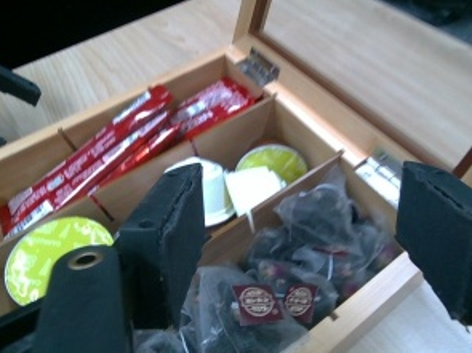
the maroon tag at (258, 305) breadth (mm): 17
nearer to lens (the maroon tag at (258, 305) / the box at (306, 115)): maroon tag
